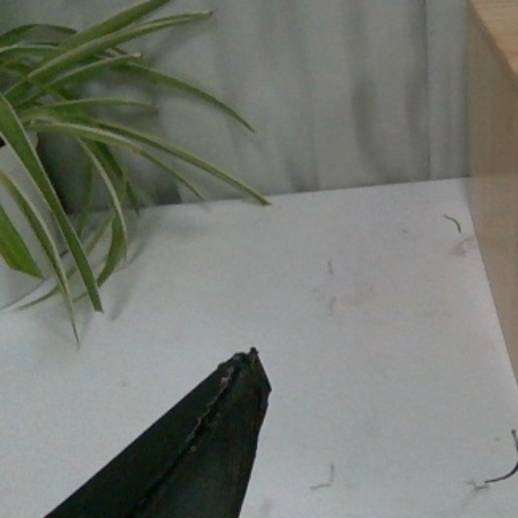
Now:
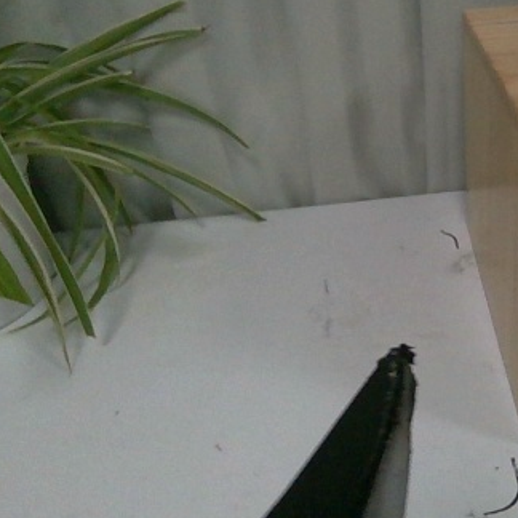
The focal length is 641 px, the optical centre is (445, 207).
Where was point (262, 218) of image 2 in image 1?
[267, 202]
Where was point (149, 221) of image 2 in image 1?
[155, 204]
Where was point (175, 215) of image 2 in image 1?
[181, 198]
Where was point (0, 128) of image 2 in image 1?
[13, 105]
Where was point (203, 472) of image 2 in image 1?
hidden
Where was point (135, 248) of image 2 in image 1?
[141, 230]
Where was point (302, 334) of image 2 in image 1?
[307, 313]
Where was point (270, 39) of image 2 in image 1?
[277, 23]
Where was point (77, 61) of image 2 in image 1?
[87, 43]
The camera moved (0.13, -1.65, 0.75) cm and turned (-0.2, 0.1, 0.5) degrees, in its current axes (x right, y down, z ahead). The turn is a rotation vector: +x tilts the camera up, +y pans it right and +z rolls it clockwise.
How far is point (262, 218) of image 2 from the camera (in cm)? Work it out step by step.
Same point in image 1: (267, 202)
Lens distortion: small
Without the rotation = (267, 202) rotated by (0.2, -0.1, -0.5) degrees = (266, 201)
Shift in y = 201 - 218 = -17 px
Pixels from centre = 201 - 207 = -6 px
Depth = (focal length * move down - pixels from centre * move ahead) / shift = (641 * (-1.65) - (-6) * 0.75) / (-17) = (-1057.65 - (-4.5)) / (-17) = -1053.15 / (-17) = 62.0 cm
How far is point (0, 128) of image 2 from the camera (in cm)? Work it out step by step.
Same point in image 1: (13, 105)
Lens distortion: too large to triangulate
Depth by eye ~ 48.4 cm
